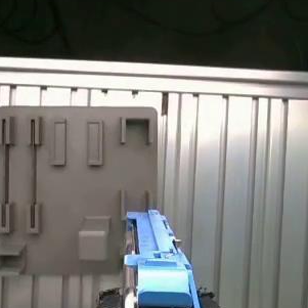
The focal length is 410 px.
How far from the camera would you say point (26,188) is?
508 millimeters.
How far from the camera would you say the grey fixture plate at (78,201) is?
516 millimeters.
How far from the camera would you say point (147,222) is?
229 millimeters.
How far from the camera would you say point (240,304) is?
543 millimeters.
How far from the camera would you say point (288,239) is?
549 millimeters.
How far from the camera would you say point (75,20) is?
1351 millimeters.
